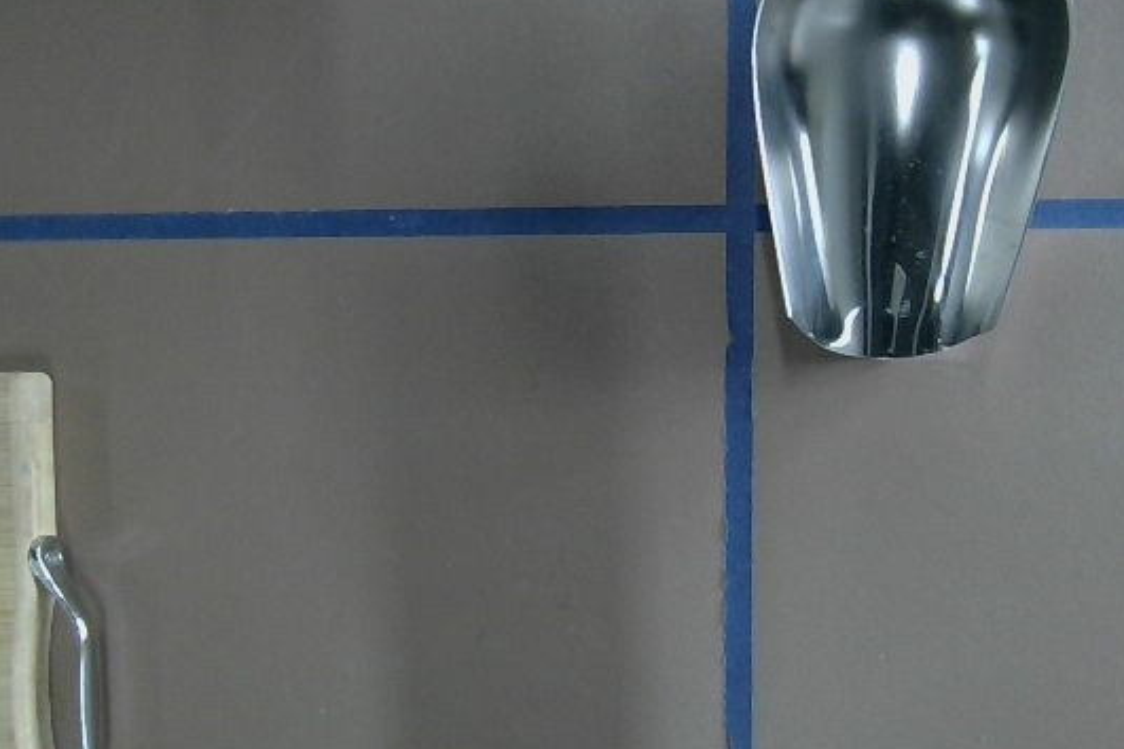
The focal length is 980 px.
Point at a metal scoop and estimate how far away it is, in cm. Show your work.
Pixel: (911, 30)
Endpoints: (756, 106), (1055, 106)
Size in the image = 1055 − 756 = 299 px
Actual size ≈ 9.3 cm
Distance = focal length × actual size ÷ size in the image = 980 × 9.3 ÷ 299 = 30.5 cm
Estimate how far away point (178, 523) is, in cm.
36.6
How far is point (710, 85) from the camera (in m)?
0.350
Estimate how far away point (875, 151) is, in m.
0.318
